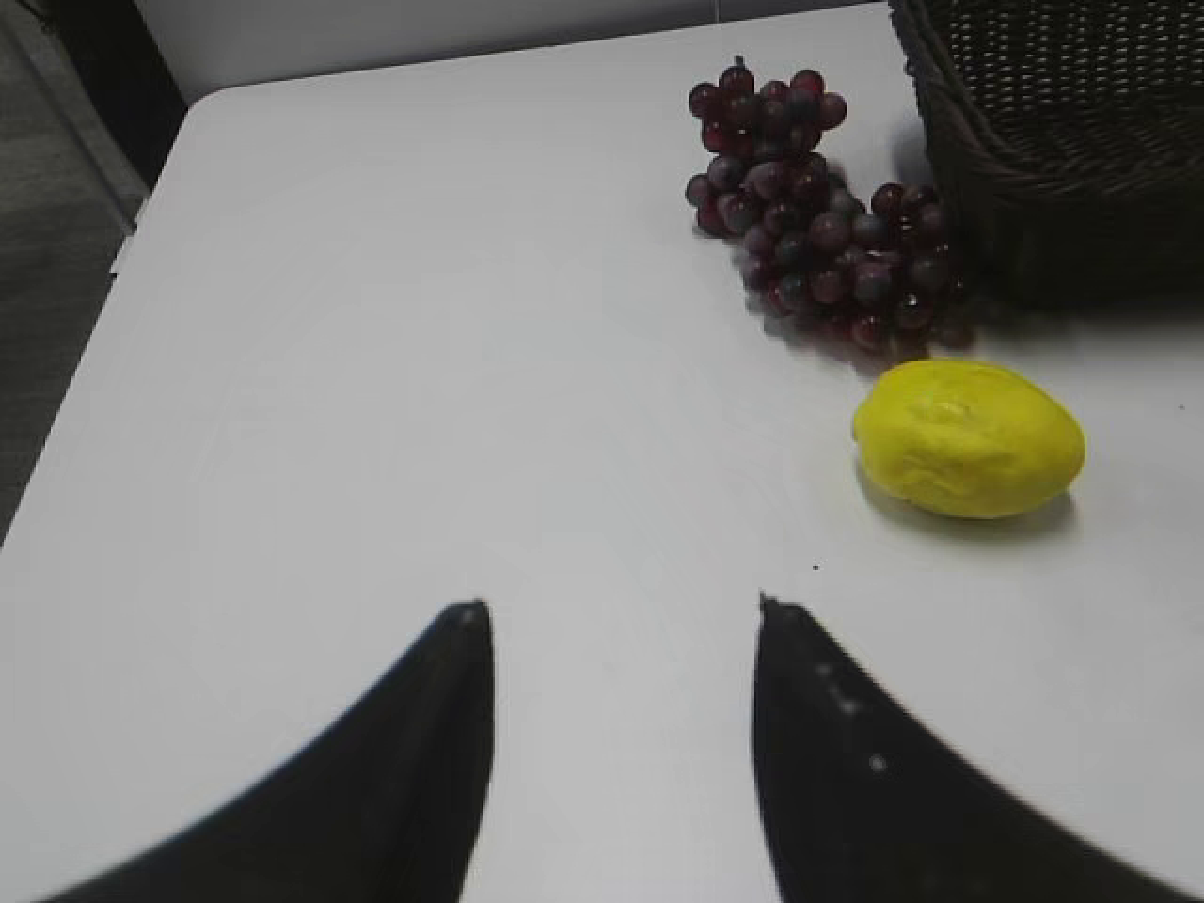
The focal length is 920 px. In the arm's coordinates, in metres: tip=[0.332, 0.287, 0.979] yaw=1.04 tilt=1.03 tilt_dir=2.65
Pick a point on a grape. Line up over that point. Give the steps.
Grape: at (811, 215)
Where the gripper would land: below the picture
Error right in the picture: about 0.089 m
Error up in the picture: about 0.330 m
Picture right, in the arm's axes = (cos(yaw), sin(yaw)) = (cos(1.04), sin(1.04)) = (0.506, 0.862)
Picture up, in the arm's axes = (-sin(yaw), cos(yaw)) = (-0.862, 0.506)
Move = error right * picture right + error up * picture up = 0.089 * (0.506, 0.862) + 0.330 * (-0.862, 0.506) = (-0.239, 0.244) m
New position = tip + move = (0.332, 0.287) + (-0.239, 0.244) = (0.093, 0.531) m
Distance to move = sqrt((-0.239)^2 + 0.244^2) = 0.342 m
Lined up before moving (within 0.02 m)? 0.342 >= 0.02, so no
